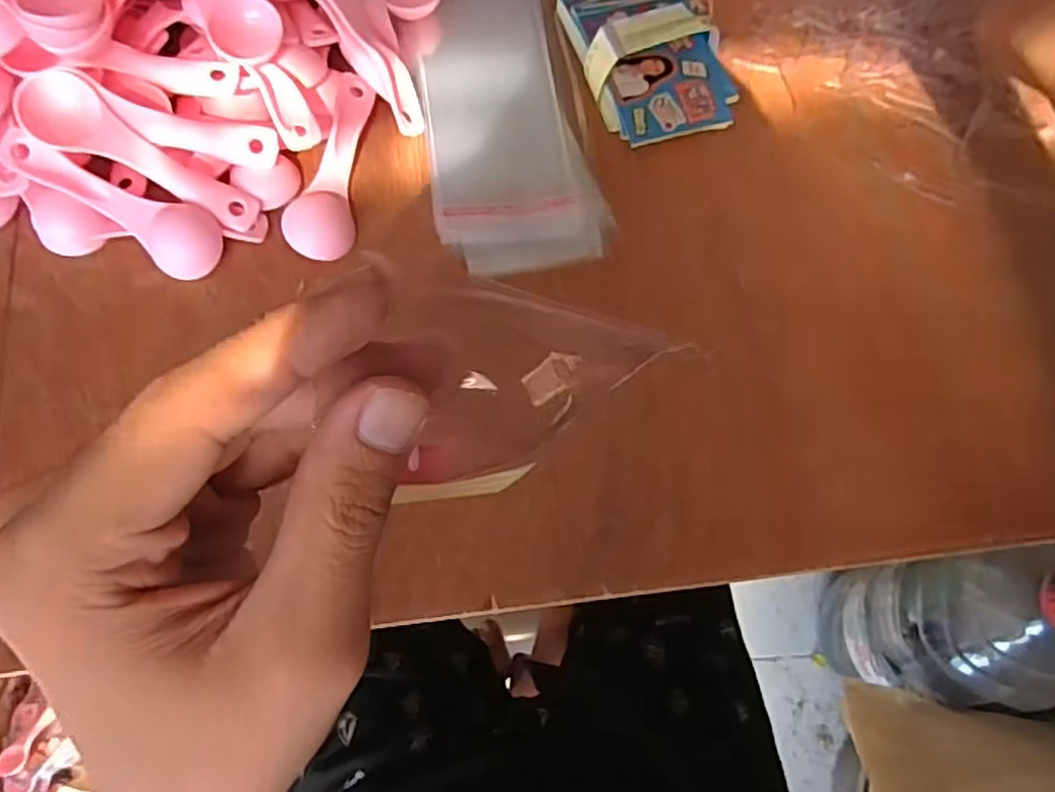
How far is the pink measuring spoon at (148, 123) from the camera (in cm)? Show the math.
Edge pixels: (16, 94), (268, 168)
Real size across the line of sight: about 12.6 cm
Apparent size = sqrt((268 - 16)^2 + (168 - 94)^2) = 263 px
Focal length: about 720 px
Distance from the camera = focal length * real size / apparent size = 720 * 12.6 / 263 = 34.5 cm
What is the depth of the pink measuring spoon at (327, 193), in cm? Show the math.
Edge pixels: (341, 72), (314, 261)
Real size across the line of sight: about 9.9 cm
Apparent size = sqrt((341 - 314)^2 + (261 - 72)^2) = 191 px
Distance from the camera = focal length * real size / apparent size = 720 * 9.9 / 191 = 37.3 cm
